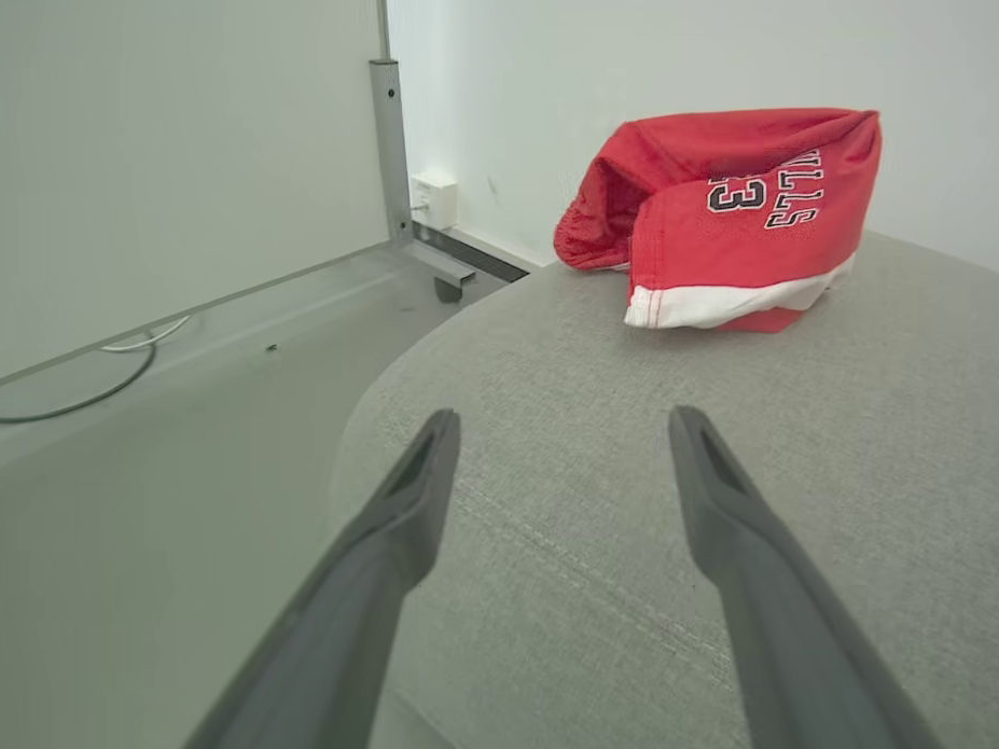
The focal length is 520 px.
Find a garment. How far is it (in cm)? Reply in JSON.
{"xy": [717, 207], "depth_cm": 29.2}
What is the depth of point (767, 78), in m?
0.616
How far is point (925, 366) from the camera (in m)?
0.282
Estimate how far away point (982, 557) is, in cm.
20.1
